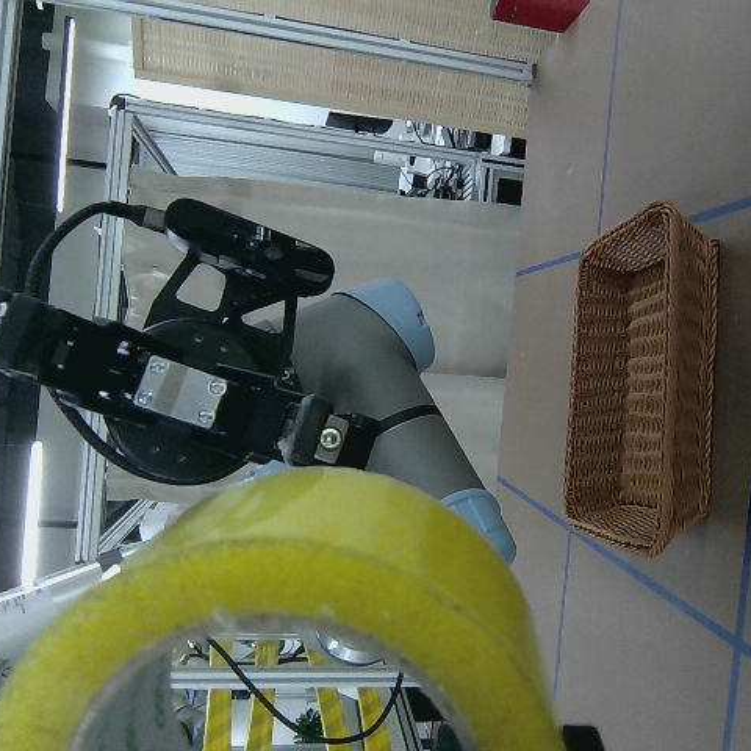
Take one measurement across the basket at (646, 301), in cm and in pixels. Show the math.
Physical size ≈ 34.4 cm
Edge pixels: (634, 551), (648, 207)
Apparent size = sqrt((648 - 634)^2 + (551 - 207)^2) = 344 px
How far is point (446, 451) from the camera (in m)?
0.450
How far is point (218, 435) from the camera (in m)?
0.307
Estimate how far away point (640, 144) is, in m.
0.914
